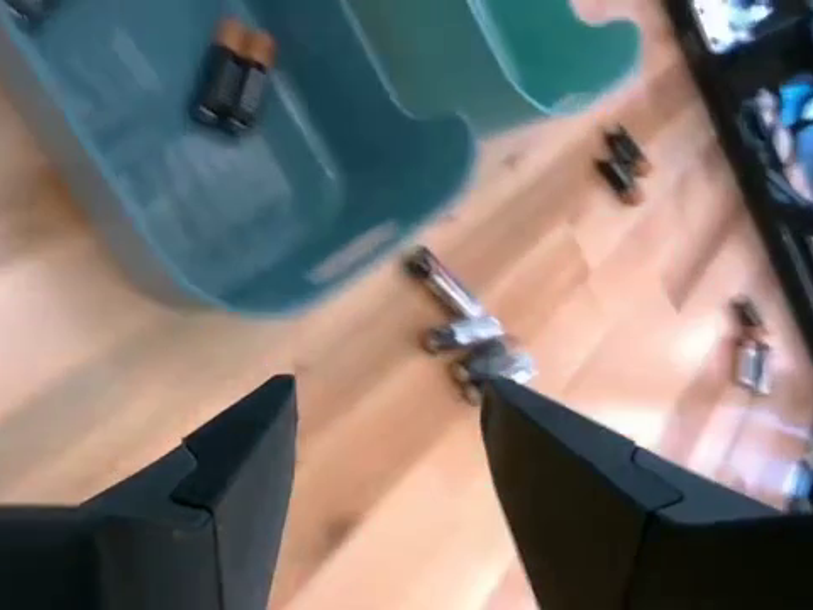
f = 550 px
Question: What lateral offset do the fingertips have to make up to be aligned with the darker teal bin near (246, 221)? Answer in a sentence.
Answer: I'd say 5.2 cm to the left.

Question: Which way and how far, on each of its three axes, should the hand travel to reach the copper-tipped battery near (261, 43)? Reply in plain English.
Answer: 4.6 cm to the left, 8.5 cm up and 17.4 cm forward, relative to the hand.

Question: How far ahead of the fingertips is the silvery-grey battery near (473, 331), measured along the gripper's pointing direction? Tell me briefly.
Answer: 18.0 cm from the fingertips.

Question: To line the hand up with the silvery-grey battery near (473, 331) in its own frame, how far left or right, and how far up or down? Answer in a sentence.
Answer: Aligning the claw with the silvery-grey battery near (473, 331) in the gripper's own frame takes 6.1 cm to the right and 5.6 cm down.

